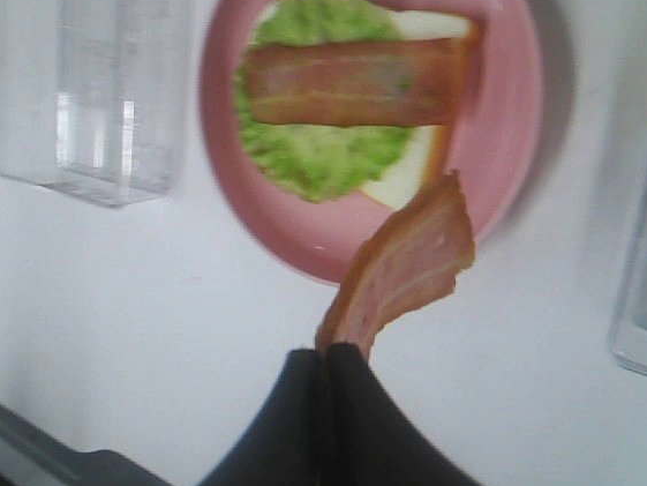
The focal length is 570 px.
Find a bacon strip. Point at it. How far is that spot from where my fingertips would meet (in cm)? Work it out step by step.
Where the fingertips would meet: pixel (313, 389), depth ≈ 12.0 cm
Bacon strip: pixel (400, 83), depth ≈ 29.4 cm
Forward = object depth - fingertip depth = 29.4 - 12.0 = 17.4 cm
Right of the fingertips ≈ 4.5 cm
Down from the fingertips ≈ -11.0 cm
Total distance = √(forward² + right² + down²) = √(17.4² + 4.5² + (-11.0)²) = 21.1 cm
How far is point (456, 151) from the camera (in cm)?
31.3
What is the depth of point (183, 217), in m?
0.421
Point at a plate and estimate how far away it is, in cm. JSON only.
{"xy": [316, 237], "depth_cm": 35.7}
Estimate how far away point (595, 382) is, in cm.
29.6
